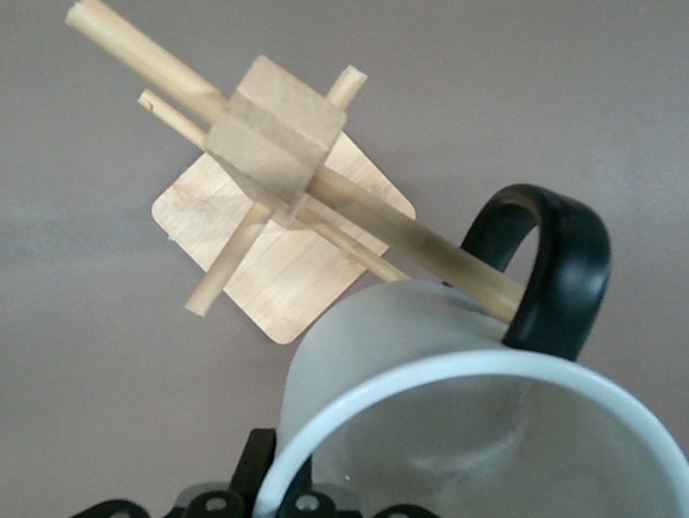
* **pixel of the rack peg:** 415,238
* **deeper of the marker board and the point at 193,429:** Marker board not visible.
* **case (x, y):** Can't see any case.
* **camera range to the black handle:** 11.3 centimetres.
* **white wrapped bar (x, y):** White wrapped bar not found.
